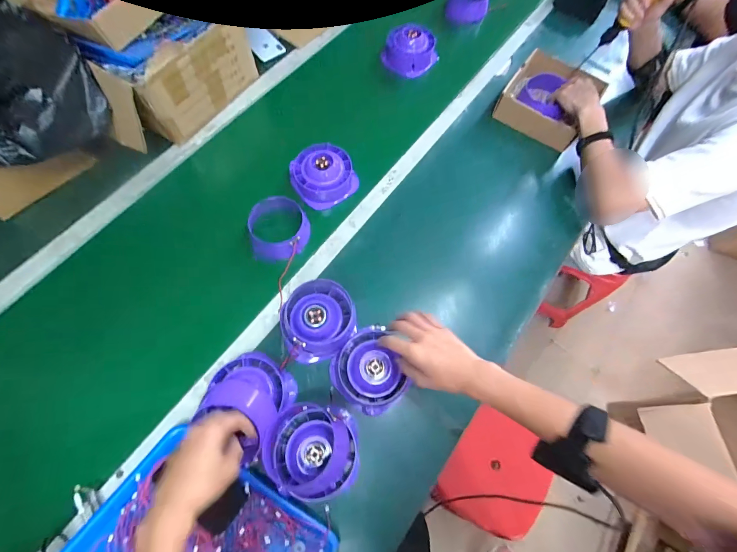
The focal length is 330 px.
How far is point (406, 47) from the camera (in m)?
0.844
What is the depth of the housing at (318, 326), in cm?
61.3
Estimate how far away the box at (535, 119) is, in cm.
81.7
